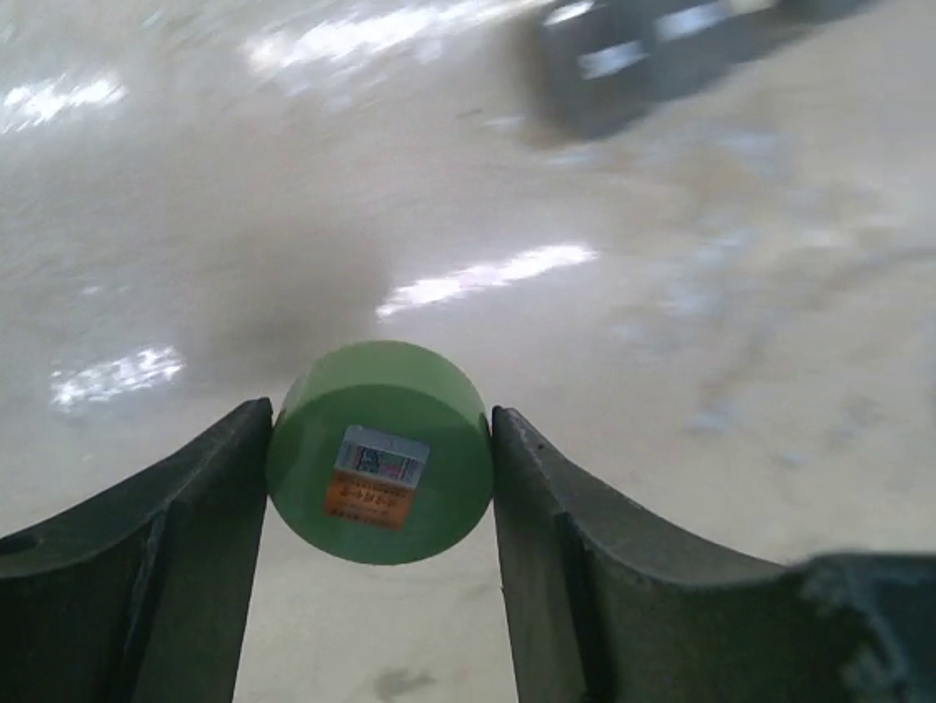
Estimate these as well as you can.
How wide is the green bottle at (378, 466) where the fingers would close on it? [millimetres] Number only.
44
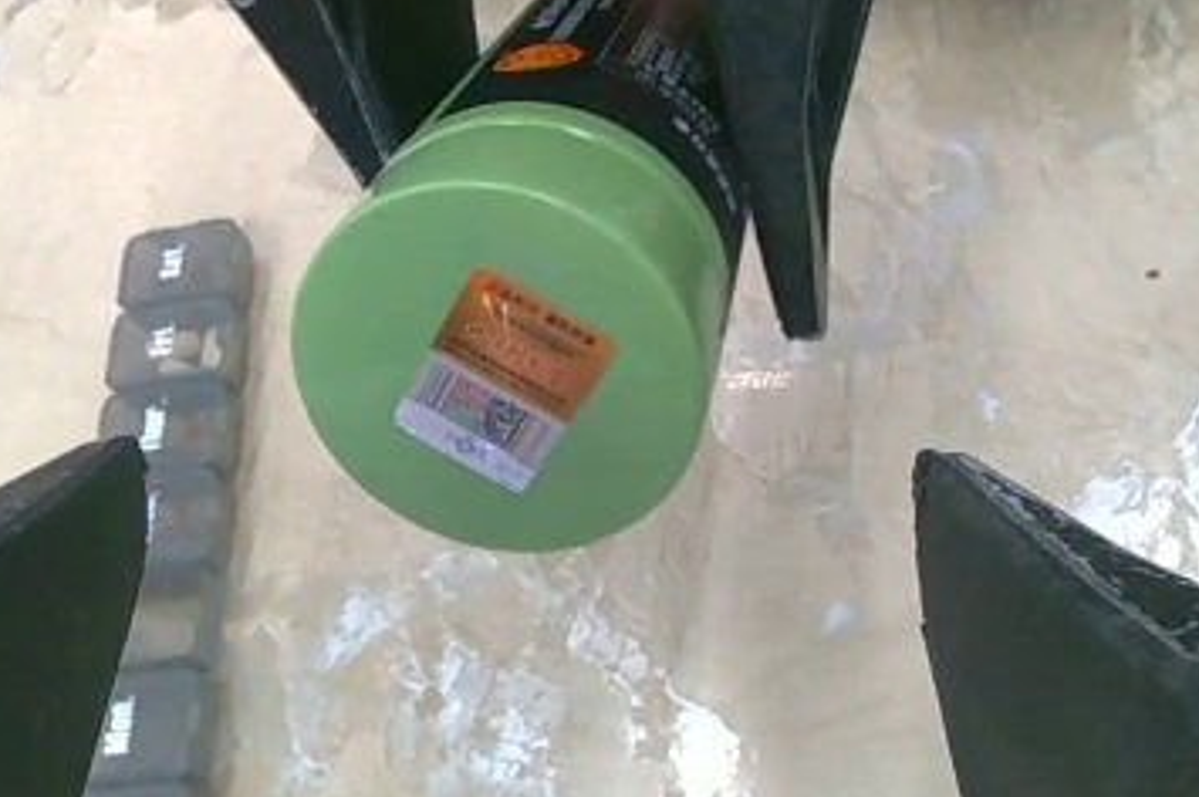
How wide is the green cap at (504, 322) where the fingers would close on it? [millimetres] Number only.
47
